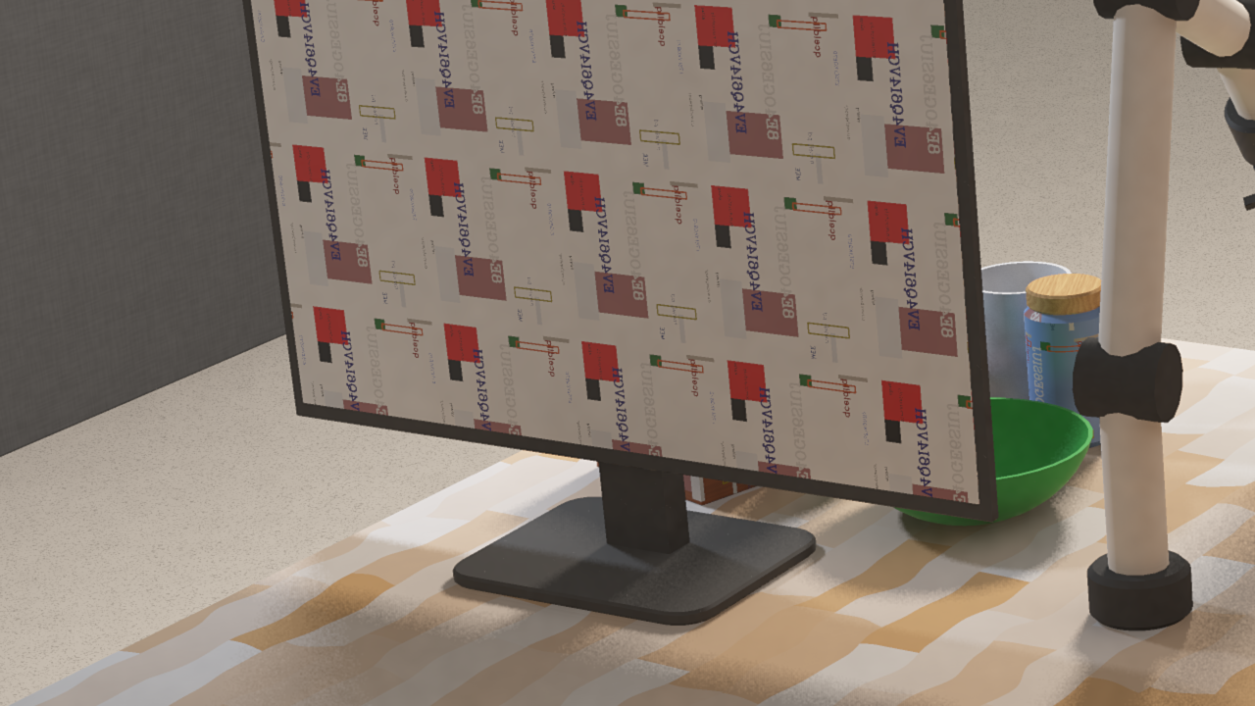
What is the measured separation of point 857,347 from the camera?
2.439 meters

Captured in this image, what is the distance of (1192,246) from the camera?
5.869 m

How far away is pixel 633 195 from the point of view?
251.1 centimetres

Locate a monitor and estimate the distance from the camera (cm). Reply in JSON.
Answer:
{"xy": [638, 263], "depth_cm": 252.6}

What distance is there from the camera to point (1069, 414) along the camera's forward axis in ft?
8.808

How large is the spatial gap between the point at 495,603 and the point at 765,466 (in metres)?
0.217

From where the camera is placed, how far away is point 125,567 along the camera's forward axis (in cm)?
495.3

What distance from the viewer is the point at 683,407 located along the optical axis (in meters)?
2.542

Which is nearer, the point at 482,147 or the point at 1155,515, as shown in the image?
the point at 1155,515

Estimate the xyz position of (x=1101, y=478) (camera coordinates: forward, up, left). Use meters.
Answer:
(2.695, -0.091, -0.345)

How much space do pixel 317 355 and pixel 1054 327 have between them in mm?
543

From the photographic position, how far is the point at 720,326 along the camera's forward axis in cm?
250.2

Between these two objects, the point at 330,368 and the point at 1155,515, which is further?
the point at 330,368

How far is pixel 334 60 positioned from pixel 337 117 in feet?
0.139

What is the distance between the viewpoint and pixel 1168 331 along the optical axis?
5.475 metres

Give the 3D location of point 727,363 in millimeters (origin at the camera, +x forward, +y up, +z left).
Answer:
(2507, -7, -68)

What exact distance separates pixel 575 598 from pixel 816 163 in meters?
0.358
